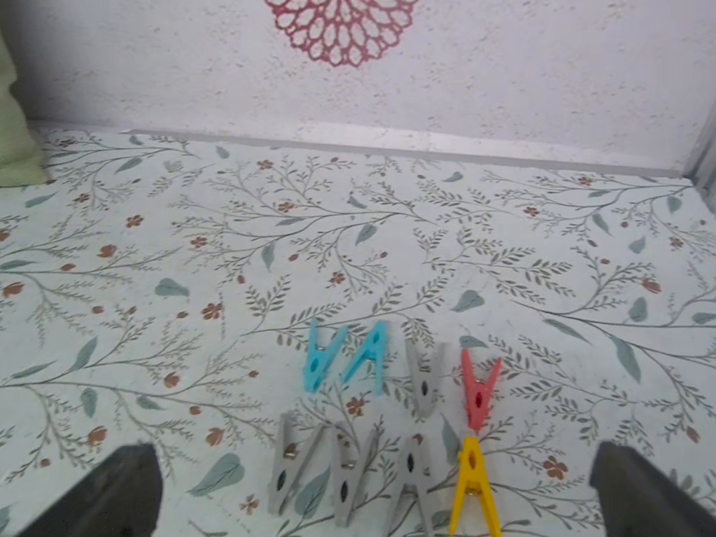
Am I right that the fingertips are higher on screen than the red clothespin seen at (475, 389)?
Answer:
no
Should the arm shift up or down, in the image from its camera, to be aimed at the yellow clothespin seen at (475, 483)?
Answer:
down
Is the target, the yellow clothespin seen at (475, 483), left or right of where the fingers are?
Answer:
right
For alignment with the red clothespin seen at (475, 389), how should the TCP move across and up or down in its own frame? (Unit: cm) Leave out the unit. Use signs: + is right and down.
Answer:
(7.1, 17.3)
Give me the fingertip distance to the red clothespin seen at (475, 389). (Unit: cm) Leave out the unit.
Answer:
26.5
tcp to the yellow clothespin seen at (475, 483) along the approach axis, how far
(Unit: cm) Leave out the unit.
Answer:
13.0
